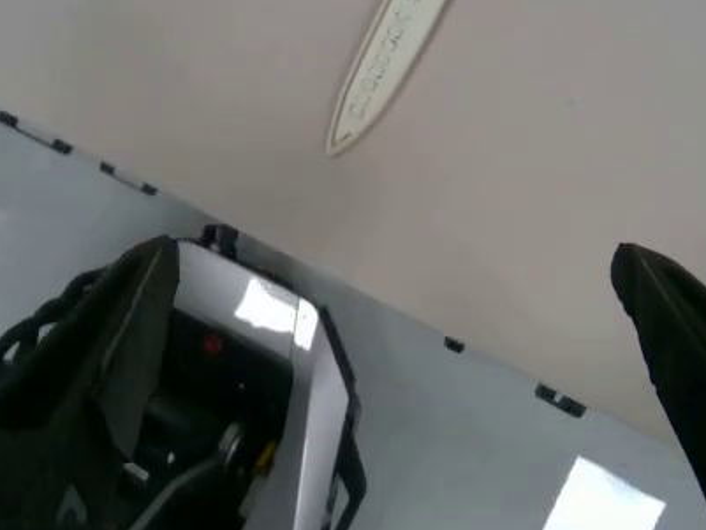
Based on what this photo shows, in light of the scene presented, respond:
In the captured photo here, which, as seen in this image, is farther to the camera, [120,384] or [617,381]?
[617,381]

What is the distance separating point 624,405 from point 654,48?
16.8 cm

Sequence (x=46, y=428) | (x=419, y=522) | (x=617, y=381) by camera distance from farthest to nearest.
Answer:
(x=419, y=522), (x=617, y=381), (x=46, y=428)

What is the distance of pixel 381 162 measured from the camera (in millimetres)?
278

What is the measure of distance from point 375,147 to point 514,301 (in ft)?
0.323

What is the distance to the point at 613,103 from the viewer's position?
27.0 centimetres

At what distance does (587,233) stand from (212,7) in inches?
8.45

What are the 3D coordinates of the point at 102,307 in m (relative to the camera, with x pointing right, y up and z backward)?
(-0.043, -0.007, -0.098)

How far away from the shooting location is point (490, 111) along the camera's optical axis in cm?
27.5

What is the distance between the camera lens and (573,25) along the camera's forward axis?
0.907ft

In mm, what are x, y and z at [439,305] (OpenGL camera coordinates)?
(40, -19, -270)

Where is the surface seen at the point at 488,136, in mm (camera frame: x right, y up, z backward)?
(64, 61, -274)

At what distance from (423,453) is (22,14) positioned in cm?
92.4

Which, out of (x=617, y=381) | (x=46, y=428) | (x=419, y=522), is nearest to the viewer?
(x=46, y=428)

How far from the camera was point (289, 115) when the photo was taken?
0.283 meters

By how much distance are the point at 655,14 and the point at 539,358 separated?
0.172m

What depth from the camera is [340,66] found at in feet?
0.930

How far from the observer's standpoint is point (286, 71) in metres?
0.286

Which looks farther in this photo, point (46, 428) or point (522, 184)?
point (522, 184)

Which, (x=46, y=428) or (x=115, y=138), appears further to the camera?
(x=115, y=138)

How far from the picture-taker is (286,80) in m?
0.285

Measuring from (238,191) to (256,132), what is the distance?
1.17 inches

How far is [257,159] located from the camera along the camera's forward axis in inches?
11.14
